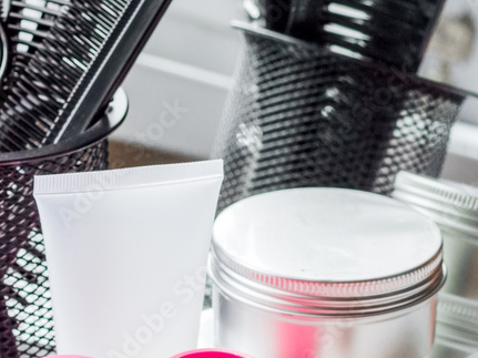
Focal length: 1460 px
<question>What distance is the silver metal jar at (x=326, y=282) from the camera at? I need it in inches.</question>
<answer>17.3 inches</answer>
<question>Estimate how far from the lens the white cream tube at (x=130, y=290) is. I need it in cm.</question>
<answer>43.8 centimetres</answer>
